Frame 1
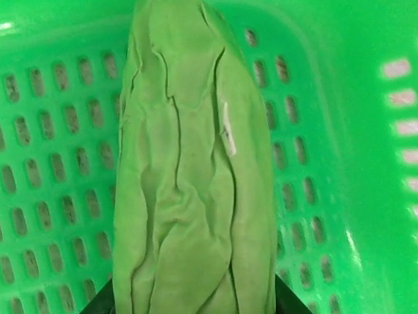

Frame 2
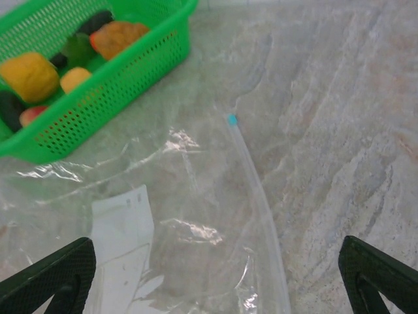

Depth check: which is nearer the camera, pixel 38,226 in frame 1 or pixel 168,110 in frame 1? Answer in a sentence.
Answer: Of pixel 38,226 in frame 1 and pixel 168,110 in frame 1, the shallower in depth is pixel 168,110 in frame 1.
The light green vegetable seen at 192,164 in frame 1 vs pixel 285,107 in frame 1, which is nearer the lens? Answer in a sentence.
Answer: Of the light green vegetable seen at 192,164 in frame 1 and pixel 285,107 in frame 1, the lower depth value goes to the light green vegetable seen at 192,164 in frame 1.
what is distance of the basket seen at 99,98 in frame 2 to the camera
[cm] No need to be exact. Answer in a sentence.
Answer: The basket seen at 99,98 in frame 2 is at a depth of 34 centimetres.
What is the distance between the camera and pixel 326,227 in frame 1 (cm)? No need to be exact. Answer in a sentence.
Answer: The estimated depth of pixel 326,227 in frame 1 from the camera is 15 centimetres.
